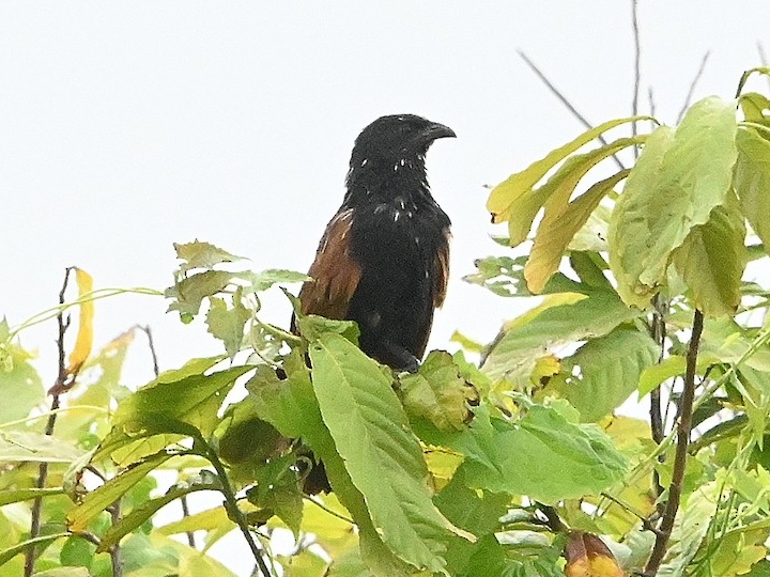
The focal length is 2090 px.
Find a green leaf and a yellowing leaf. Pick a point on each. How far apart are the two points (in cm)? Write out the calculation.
Green leaf: pixel (378, 450), depth ≈ 129.6 cm
Yellowing leaf: pixel (671, 195), depth ≈ 127.6 cm
Gap in the image plane ≈ 23.9 cm
Depth gap = 129.6 − 127.6 = 2.0 cm
Total distance = √(gap in the image plane² + depth gap²) = √(23.9² + 2.0²) = 24.0 cm
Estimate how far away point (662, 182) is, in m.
1.280
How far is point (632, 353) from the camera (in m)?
1.543
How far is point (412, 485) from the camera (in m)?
1.294
